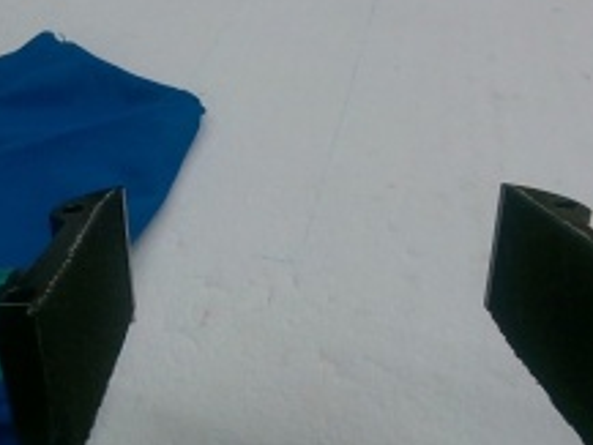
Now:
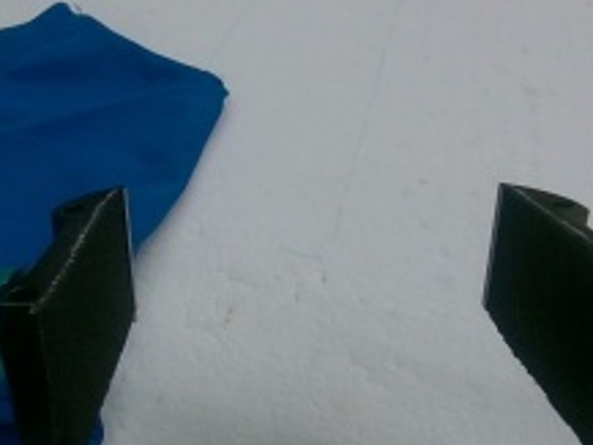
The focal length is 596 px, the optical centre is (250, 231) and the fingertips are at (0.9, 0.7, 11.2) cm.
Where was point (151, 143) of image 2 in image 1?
[131, 160]
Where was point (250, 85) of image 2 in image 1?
[227, 101]
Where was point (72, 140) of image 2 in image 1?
[57, 161]
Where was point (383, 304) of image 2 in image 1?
[352, 303]
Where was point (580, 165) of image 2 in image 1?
[545, 164]
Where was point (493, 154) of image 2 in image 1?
[460, 157]
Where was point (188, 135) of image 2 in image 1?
[166, 152]
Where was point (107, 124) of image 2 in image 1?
[90, 144]
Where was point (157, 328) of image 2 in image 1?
[137, 333]
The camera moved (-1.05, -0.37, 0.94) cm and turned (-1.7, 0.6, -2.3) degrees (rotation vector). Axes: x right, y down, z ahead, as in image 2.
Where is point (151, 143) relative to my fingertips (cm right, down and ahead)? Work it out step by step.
Match in image 1: (131, 160)
Lens distortion: small
With the camera's turn undone = (131, 160) rotated by (1.7, -0.6, 2.3) degrees = (127, 137)
Disparity in x = 127 - 151 = -24 px
Pixels from centre = 127 - 250 = -123 px
Depth = (focal length * move right - pixels from centre * move ahead) / disparity = (596 * (-1.05) - (-123) * 0.94) / (-24) = (-625.8 - (-115.62)) / (-24) = -510.18 / (-24) = 21.3 cm
Right of the camera = (x - centre x) * depth / focal length = (151 - 250) * 21.3 / 596 = -3.5 cm
Down from the camera = (y - centre y) * depth / focal length = (143 - 231) * 21.3 / 596 = -3.1 cm
Offset = (right, down, depth) - fingertips = (-3.5, -3.1, 21.3) - (0.9, 0.7, 11.2) = (-4.4, -3.8, 10.1) cm
Is that point where the fingertips would close? no
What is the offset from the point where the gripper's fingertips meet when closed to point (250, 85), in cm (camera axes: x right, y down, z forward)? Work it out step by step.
Match in image 1: (227, 101)
Lens distortion: small
With the camera's turn undone = (227, 101) rotated by (1.7, -0.6, 2.3) degrees = (226, 81)
Disparity in x = 226 - 250 = -24 px
Pixels from centre = 226 - 250 = -24 px
Depth = (focal length * move right - pixels from centre * move ahead) / disparity = (596 * (-1.05) - (-24) * 0.94) / (-24) = (-625.8 - (-22.56)) / (-24) = -603.24 / (-24) = 25.1 cm
Right of the camera = (x - centre x) * depth / focal length = (250 - 250) * 25.1 / 596 = 0.0 cm
Down from the camera = (y - centre y) * depth / focal length = (85 - 231) * 25.1 / 596 = -6.1 cm
Offset = (right, down, depth) - fingertips = (0.0, -6.1, 25.1) - (0.9, 0.7, 11.2) = (-0.9, -6.8, 13.9) cm
Is that point where the fingertips would close? no
